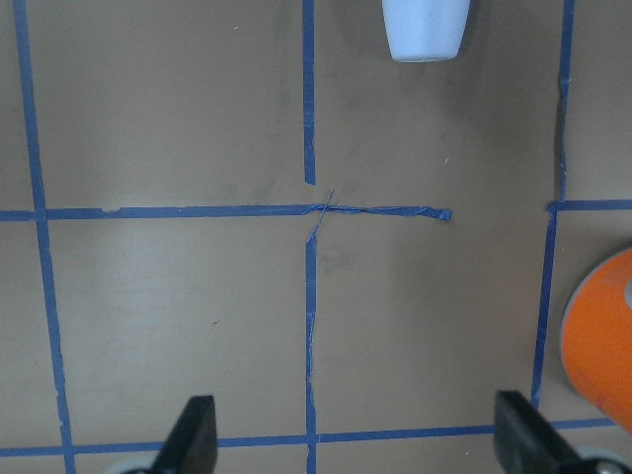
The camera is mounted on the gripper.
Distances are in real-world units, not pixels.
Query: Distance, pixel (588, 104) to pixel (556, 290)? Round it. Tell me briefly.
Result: The distance separating pixel (588, 104) and pixel (556, 290) is roughly 18cm.
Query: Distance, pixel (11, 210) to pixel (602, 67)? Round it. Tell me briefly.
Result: The distance separating pixel (11, 210) and pixel (602, 67) is roughly 56cm.
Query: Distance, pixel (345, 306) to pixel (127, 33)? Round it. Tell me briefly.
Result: The distance separating pixel (345, 306) and pixel (127, 33) is roughly 32cm.
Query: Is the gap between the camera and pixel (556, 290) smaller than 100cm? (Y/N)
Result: Y
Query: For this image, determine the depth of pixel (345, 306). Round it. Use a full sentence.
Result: Seen from the camera, pixel (345, 306) lies at a depth of 46cm.
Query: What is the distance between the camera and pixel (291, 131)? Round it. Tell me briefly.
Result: The estimated depth of pixel (291, 131) from the camera is 42cm.
